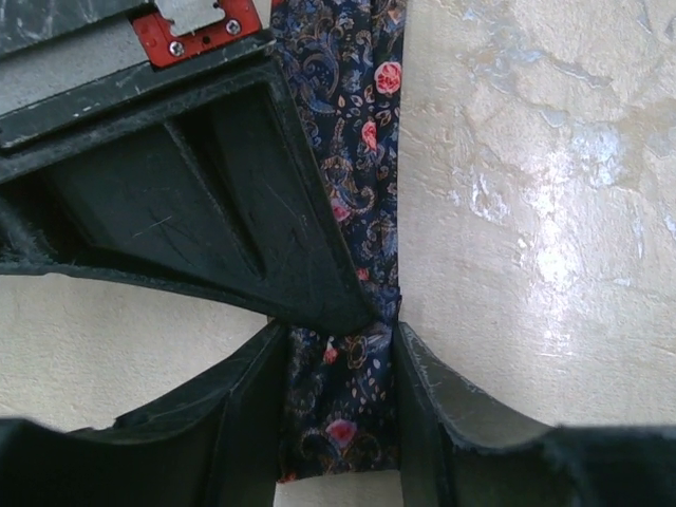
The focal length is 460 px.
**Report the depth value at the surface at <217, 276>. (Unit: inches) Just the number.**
4.7

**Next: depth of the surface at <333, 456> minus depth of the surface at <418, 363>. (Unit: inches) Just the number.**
1.0

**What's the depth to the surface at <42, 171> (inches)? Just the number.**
3.8

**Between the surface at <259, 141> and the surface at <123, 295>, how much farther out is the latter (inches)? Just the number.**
2.7

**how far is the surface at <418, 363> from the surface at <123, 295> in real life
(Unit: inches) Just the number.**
4.7

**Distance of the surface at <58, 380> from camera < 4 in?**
no

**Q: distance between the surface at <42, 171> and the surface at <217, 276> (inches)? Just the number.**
1.7

